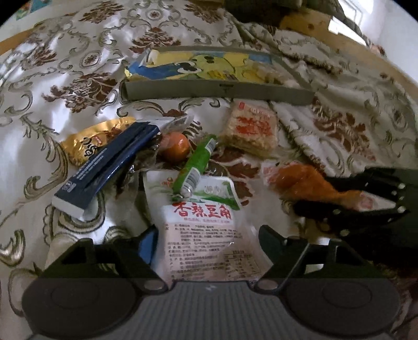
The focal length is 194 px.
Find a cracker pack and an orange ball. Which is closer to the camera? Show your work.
Cracker pack: at (250, 128), depth ≈ 24.7 cm
Orange ball: at (175, 146), depth ≈ 20.4 cm
Comparison: 20.4 < 24.7
Closer to the camera: orange ball
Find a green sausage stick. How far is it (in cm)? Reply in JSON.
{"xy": [196, 164], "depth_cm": 17.7}
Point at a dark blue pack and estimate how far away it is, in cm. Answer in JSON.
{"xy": [104, 170], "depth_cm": 15.6}
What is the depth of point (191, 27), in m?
0.511
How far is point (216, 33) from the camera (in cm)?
54.0
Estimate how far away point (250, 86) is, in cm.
30.0
